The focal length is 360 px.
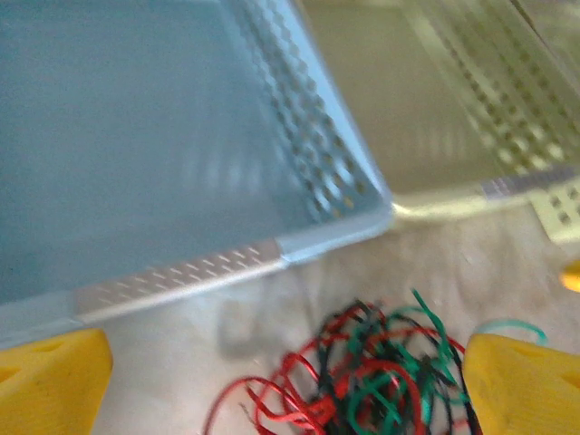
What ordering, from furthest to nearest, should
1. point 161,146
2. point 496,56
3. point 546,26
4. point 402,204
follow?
point 546,26 → point 496,56 → point 161,146 → point 402,204

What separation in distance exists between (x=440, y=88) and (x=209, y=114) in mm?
239

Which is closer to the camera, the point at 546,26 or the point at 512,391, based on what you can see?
the point at 512,391

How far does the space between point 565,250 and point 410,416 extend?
235mm

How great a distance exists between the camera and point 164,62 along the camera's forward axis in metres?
0.281

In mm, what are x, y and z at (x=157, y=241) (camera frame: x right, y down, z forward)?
(-79, 13, 221)

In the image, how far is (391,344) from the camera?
0.676 feet

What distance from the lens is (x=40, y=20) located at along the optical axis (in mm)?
268

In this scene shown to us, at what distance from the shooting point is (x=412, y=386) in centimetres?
17.9

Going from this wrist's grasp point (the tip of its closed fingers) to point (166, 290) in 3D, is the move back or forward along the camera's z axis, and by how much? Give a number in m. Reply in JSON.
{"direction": "forward", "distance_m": 0.037}

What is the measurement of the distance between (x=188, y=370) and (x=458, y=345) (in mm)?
176

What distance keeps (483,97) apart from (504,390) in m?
0.336

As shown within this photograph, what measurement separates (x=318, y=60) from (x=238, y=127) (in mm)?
89

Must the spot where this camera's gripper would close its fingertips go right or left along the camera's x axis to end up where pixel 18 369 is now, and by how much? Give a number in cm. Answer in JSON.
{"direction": "left", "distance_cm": 5.4}

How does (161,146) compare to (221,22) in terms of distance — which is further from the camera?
(221,22)

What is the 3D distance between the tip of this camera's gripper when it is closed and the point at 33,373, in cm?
5.6

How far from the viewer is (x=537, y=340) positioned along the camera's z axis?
26.3 centimetres

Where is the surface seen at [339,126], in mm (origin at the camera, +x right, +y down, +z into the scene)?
(31, -52, 198)

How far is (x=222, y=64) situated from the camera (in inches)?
11.63

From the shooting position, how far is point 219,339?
20.8 cm

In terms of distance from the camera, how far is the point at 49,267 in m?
0.198

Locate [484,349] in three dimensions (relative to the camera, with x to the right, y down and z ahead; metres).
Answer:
(0.049, 0.031, 0.086)

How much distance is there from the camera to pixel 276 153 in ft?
0.889

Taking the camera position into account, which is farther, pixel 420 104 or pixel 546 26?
pixel 546 26

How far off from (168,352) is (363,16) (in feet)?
1.230

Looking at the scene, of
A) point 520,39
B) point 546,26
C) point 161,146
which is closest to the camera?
point 161,146

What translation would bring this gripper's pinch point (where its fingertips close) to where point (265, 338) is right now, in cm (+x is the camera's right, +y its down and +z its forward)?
(-1.2, 3.7, 12.1)
